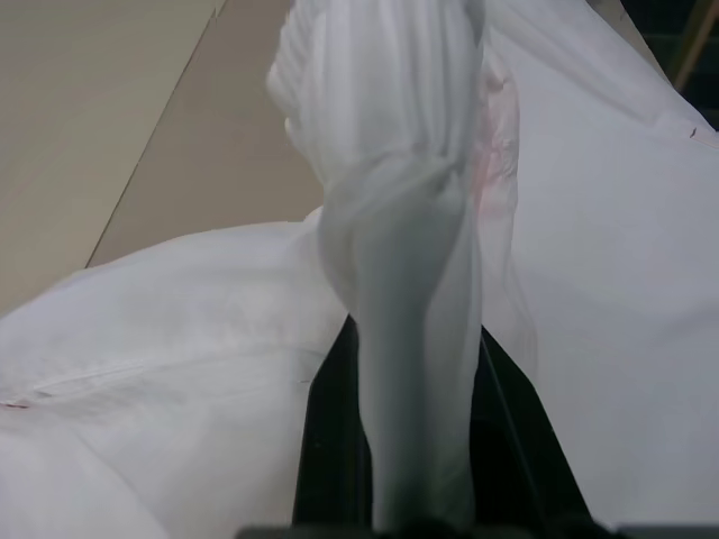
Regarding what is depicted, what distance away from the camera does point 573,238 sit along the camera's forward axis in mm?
218

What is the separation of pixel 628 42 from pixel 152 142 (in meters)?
0.360

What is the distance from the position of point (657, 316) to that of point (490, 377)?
16.6 cm

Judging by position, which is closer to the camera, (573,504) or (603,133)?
(573,504)

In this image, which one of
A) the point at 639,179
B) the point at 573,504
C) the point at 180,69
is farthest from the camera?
the point at 180,69

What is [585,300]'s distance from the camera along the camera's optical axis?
0.202 m

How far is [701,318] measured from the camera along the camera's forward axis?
0.628 ft

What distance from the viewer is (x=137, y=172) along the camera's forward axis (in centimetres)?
32.3

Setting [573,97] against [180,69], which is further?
[180,69]

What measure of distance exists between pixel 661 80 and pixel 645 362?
0.180 meters

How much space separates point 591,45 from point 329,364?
32.8 cm

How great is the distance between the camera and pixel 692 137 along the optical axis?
0.804 ft

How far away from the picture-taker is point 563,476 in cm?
6.0

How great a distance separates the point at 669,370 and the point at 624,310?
0.098 ft

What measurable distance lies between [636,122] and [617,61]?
0.153 feet

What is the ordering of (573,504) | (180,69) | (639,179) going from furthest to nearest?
(180,69)
(639,179)
(573,504)

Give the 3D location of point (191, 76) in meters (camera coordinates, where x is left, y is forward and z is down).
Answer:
(0.146, 0.390, -0.173)

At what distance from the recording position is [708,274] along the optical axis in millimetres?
202

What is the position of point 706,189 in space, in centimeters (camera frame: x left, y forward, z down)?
(-18.2, 22.8, -4.3)

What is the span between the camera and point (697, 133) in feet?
0.802

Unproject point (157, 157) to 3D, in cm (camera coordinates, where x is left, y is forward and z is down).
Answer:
(14.8, 32.8, -8.5)

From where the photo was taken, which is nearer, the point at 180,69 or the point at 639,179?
the point at 639,179

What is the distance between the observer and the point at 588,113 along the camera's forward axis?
0.894 ft
